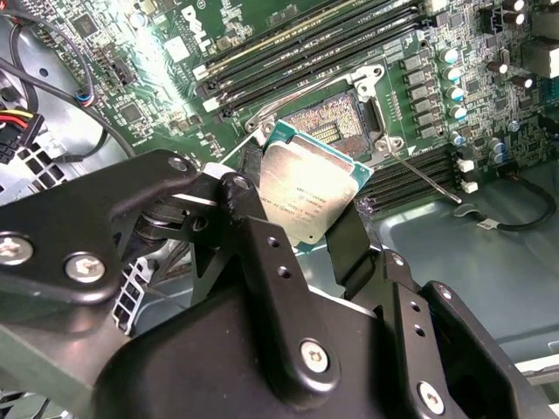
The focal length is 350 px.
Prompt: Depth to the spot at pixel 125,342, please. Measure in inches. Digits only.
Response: 2.6

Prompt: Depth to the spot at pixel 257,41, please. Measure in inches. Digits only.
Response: 8.6

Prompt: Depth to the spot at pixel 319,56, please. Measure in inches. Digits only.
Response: 8.8

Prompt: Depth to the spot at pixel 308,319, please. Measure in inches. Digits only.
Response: 2.8

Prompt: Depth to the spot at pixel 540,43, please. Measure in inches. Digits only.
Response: 8.2

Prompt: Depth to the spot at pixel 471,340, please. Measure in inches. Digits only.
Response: 3.6

